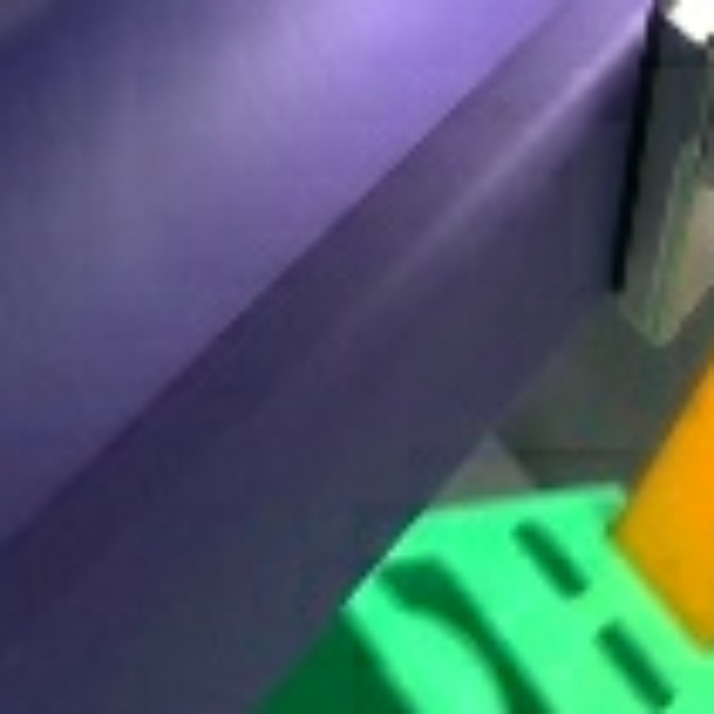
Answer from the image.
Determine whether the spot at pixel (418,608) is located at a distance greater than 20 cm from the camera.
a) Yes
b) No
a
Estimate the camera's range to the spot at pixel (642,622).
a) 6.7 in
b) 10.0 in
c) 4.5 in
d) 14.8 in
d
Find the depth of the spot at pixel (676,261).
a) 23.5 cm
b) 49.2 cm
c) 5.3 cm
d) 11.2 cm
d
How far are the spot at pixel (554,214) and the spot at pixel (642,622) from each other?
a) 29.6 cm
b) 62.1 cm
a
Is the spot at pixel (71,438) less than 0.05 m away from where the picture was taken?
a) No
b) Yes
a
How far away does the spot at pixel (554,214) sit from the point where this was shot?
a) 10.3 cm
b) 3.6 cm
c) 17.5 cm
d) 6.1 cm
a
